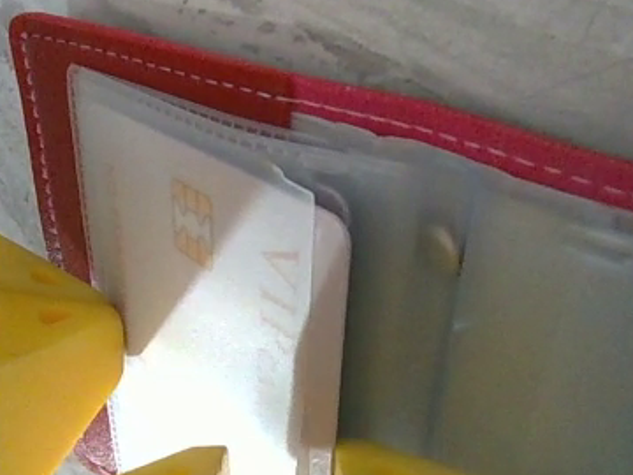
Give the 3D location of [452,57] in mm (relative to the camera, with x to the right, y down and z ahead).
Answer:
(15, -20, 76)

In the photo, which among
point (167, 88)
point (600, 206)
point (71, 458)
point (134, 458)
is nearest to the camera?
point (600, 206)

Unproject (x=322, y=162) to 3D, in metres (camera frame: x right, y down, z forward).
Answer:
(0.001, -0.009, 0.083)

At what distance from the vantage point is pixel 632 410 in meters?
0.072

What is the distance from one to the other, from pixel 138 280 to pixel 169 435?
0.029 m

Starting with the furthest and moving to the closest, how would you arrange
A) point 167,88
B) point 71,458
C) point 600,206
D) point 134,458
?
point 71,458, point 134,458, point 167,88, point 600,206

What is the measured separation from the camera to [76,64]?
0.110 metres

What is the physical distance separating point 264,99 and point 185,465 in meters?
0.047

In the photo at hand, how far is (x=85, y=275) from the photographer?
0.128 metres

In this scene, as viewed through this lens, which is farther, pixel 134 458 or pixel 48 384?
pixel 134 458

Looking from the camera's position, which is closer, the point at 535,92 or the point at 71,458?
the point at 535,92

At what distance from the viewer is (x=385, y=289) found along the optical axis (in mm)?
84

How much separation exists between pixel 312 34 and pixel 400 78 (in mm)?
13

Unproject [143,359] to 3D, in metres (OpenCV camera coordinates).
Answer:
(-0.031, 0.021, 0.120)

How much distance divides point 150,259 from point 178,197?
0.015m

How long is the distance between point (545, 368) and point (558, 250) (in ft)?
0.044

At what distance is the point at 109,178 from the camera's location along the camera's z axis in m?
0.111

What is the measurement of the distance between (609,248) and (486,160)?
15mm

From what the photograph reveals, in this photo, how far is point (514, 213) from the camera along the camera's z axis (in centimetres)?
7.3

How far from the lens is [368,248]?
83 mm

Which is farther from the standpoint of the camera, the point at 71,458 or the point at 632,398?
the point at 71,458

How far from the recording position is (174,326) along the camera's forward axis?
0.110m

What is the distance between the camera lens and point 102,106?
10.7 centimetres
